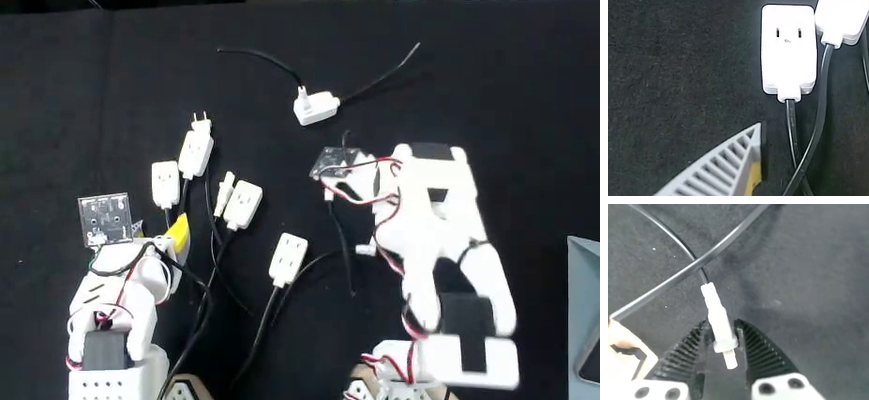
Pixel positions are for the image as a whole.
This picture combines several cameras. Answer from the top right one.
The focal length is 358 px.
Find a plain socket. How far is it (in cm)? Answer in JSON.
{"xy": [789, 49], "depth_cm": 19.0}
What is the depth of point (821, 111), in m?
0.194
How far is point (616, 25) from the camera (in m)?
0.212
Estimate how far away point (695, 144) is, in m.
0.183
